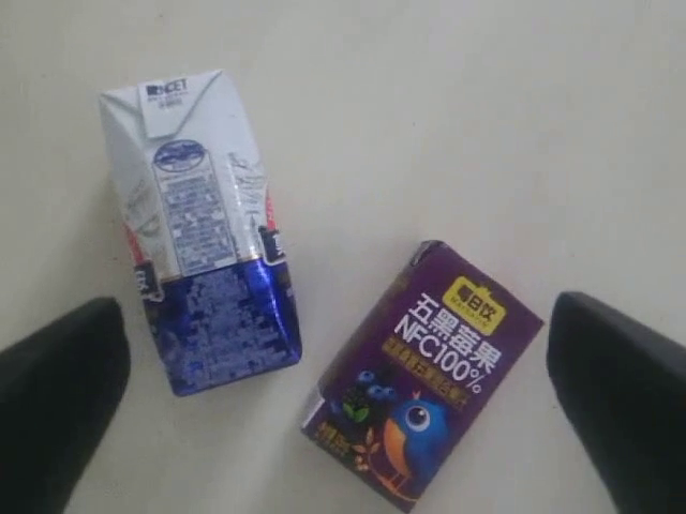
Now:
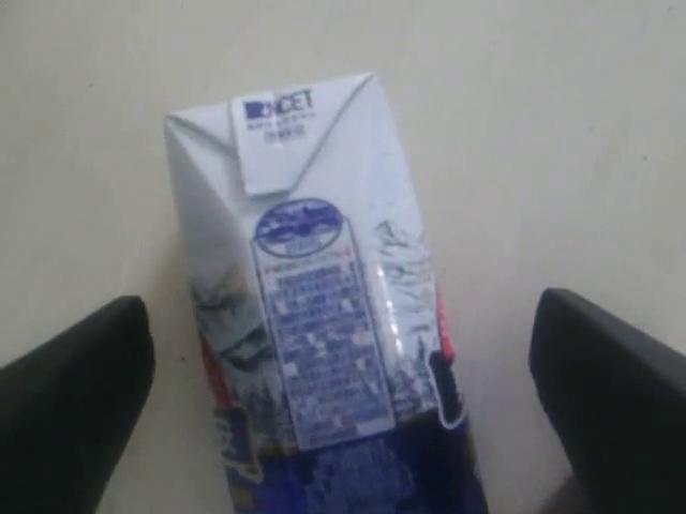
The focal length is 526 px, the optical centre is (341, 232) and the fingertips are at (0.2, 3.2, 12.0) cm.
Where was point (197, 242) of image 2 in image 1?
[120, 167]
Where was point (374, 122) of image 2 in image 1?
[224, 97]
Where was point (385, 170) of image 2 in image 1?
[231, 125]
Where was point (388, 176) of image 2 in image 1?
[233, 128]
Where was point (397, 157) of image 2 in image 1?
[240, 118]
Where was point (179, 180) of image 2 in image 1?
[108, 130]
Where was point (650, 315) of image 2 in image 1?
[414, 219]
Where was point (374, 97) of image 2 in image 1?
[224, 83]
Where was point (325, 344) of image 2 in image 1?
[196, 219]
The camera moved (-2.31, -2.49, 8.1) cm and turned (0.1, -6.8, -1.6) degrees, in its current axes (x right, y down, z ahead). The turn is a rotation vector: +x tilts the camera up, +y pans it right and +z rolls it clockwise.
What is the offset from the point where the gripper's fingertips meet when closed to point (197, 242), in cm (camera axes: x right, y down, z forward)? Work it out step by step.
In image 1: (120, 167)
Lens distortion: small
With the camera's turn undone = (120, 167) rotated by (-0.1, 6.8, 1.6) degrees = (192, 166)
Disparity in y = 166 - 242 = -76 px
Pixels from centre = 166 - 232 = -66 px
Depth = (focal length × move down - pixels from centre × move ahead) / disparity = (526 × (-2.49) - (-66) × 8.1) / (-76) = (-1309.74 - (-534.6)) / (-76) = -775.14 / (-76) = 10.2 cm
Right of the camera = (x - centre x) × depth / focal length = (197 - 341) × 10.2 / 526 = -2.8 cm
Down from the camera = (y - centre y) × depth / focal length = (242 - 232) × 10.2 / 526 = 0.2 cm
Offset = (right, down, depth) - fingertips = (-2.8, 0.2, 10.2) - (0.2, 3.2, 12.0) = (-3.0, -3.0, -1.8) cm
Is that point where the fingertips would close? no
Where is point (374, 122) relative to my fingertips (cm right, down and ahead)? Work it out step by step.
In image 1: (224, 97)
Lens distortion: small
With the camera's turn undone = (224, 97) rotated by (-0.1, 6.8, 1.6) degrees = (292, 98)
Disparity in x = 292 - 374 = -82 px
Pixels from centre = 292 - 341 = -49 px
Depth = (focal length × move right - pixels from centre × move ahead) / disparity = (526 × (-2.31) - (-49) × 8.1) / (-82) = (-1215.06 - (-396.9)) / (-82) = -818.16 / (-82) = 10.0 cm
Right of the camera = (x - centre x) × depth / focal length = (374 - 341) × 10.0 / 526 = 0.6 cm
Down from the camera = (y - centre y) × depth / focal length = (122 - 232) × 10.0 / 526 = -2.1 cm
Offset = (right, down, depth) - fingertips = (0.6, -2.1, 10.0) - (0.2, 3.2, 12.0) = (0.4, -5.3, -2.0) cm
Is that point where the fingertips would close? no
